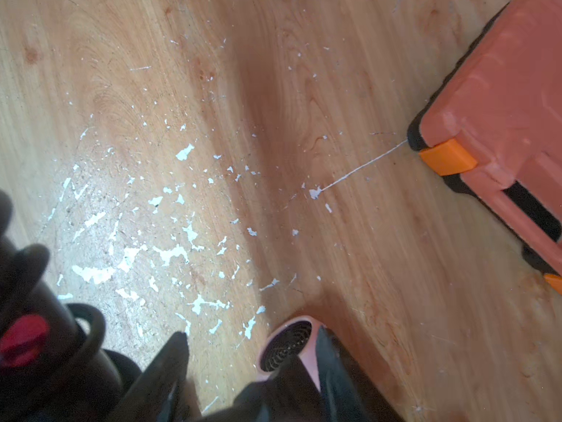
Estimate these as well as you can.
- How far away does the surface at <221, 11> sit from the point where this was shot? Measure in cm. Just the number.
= 25.3
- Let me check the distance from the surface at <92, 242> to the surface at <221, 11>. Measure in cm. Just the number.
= 26.0
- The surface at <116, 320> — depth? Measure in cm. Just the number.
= 22.0
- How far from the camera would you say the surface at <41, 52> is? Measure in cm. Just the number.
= 21.4
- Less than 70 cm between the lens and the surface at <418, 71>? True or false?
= true
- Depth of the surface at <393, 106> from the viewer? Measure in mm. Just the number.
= 288
